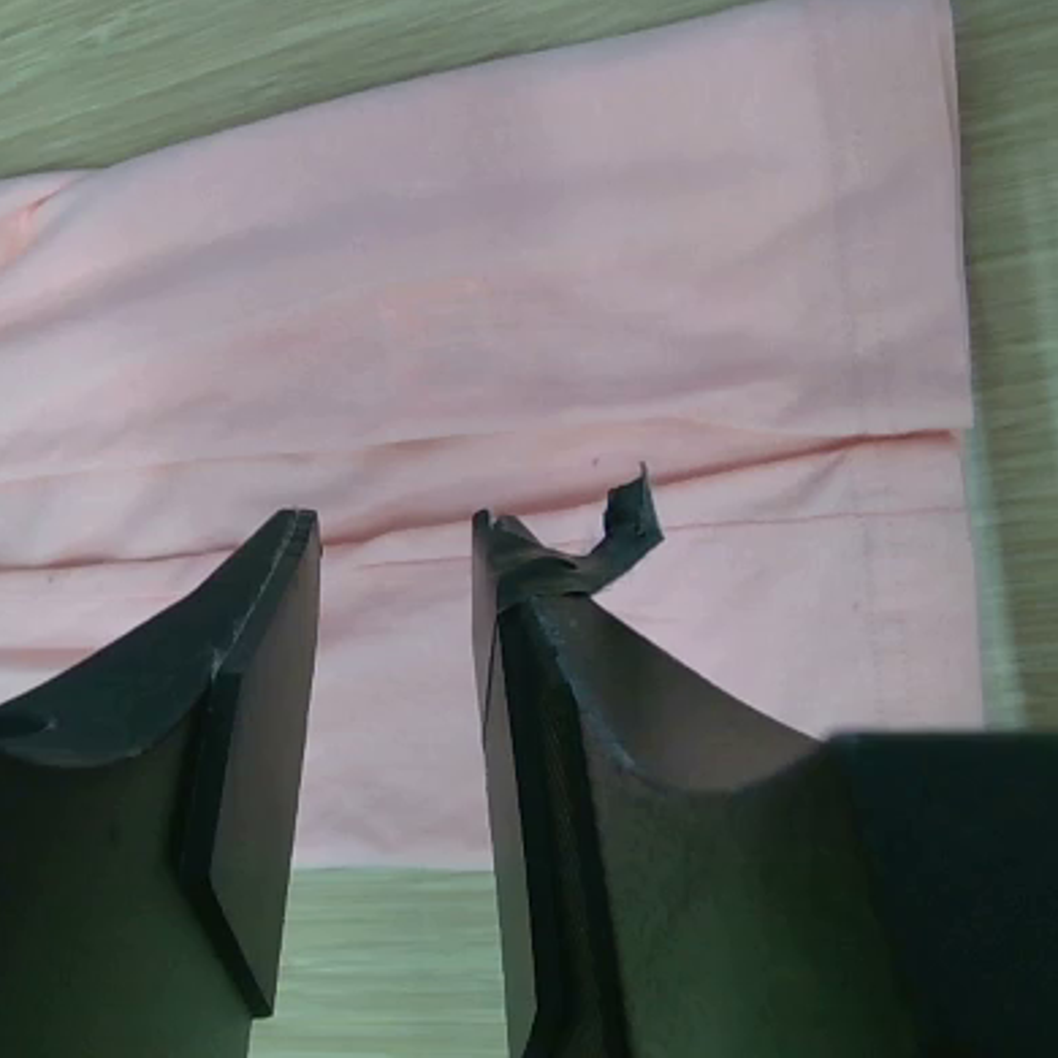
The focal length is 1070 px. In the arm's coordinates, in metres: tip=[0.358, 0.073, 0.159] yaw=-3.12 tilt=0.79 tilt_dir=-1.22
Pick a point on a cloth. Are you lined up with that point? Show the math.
Cloth: at (356, 299)
Where the gripper would land if it went straight down: (569, 405)
Offset right in the picture ≈ -0.060 m
Offset up in the picture ≈ 0.027 m
Picture right, in the arm's axes = (cos(yaw), sin(yaw)) = (cos(-3.12), sin(-3.12)) = (-1.000, -0.022)
Picture up, in the arm's axes = (-sin(yaw), cos(yaw)) = (0.022, -1.000)
Move = offset right × picture right + offset up × picture up = -0.060 × (-1.000, -0.022) + 0.027 × (0.022, -1.000) = (0.061, -0.026) m
Goal = tip + move = (0.358, 0.073) + (0.061, -0.026) = (0.419, 0.047) m
Distance to move = √(0.061² + (-0.026)²) = 0.066 m
Lined up (within 0.02 m)? 0.066 ≥ 0.02, so no
